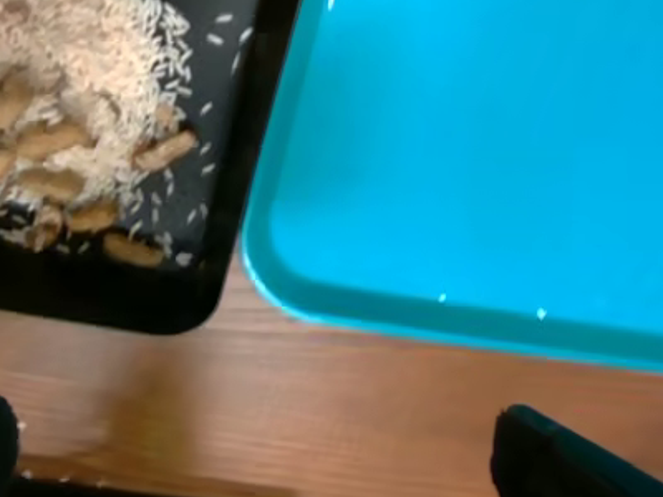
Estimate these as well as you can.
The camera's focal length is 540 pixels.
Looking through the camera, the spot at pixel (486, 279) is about 0.29 meters away.
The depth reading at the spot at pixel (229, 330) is 0.28 meters.
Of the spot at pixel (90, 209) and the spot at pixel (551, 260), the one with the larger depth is the spot at pixel (551, 260).
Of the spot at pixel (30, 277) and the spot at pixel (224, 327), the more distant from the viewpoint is the spot at pixel (224, 327).
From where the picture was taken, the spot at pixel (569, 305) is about 0.31 meters away.
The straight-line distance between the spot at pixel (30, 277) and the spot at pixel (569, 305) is 0.28 meters.
